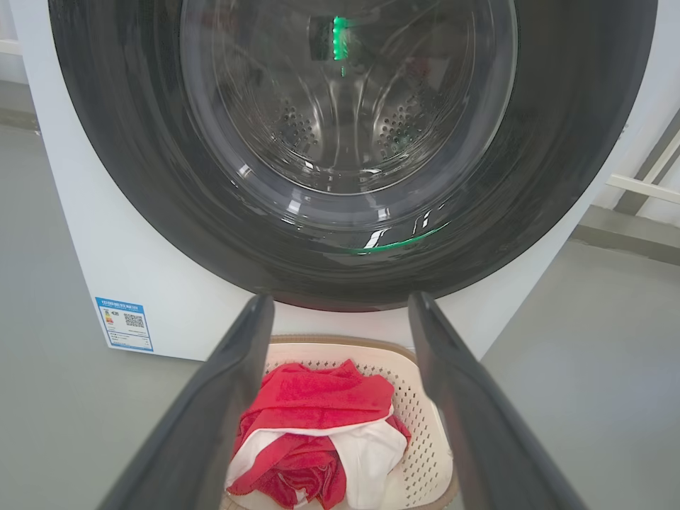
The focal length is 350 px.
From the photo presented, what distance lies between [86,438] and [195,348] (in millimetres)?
180

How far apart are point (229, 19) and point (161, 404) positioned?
0.519m

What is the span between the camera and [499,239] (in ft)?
1.185

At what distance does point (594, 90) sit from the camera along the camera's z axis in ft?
0.886

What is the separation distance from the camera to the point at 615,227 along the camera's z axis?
122.1 centimetres

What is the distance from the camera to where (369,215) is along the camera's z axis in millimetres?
418

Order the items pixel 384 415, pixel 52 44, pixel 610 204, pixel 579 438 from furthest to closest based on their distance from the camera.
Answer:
pixel 610 204 > pixel 579 438 > pixel 384 415 > pixel 52 44

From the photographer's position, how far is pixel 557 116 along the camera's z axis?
28.9 centimetres

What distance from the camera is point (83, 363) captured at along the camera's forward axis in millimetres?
547

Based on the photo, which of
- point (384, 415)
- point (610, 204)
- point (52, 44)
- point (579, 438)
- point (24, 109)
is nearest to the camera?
point (52, 44)

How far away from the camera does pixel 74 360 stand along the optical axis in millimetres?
548

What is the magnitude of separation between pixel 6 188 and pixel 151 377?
0.720 metres

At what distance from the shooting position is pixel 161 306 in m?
0.497

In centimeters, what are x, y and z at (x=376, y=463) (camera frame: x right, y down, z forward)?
(4.9, 27.9, 46.5)

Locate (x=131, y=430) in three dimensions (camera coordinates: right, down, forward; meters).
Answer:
(-0.296, 0.249, 0.486)

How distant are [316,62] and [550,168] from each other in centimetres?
24.5

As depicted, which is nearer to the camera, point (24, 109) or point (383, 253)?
point (383, 253)

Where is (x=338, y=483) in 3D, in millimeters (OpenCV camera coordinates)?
(-2, 283, 430)

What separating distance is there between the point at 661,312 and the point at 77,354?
1.408 meters

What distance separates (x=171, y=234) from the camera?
1.229 ft

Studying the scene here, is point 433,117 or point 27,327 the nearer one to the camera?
point 433,117

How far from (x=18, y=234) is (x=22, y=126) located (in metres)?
0.524

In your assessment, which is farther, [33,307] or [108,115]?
[33,307]
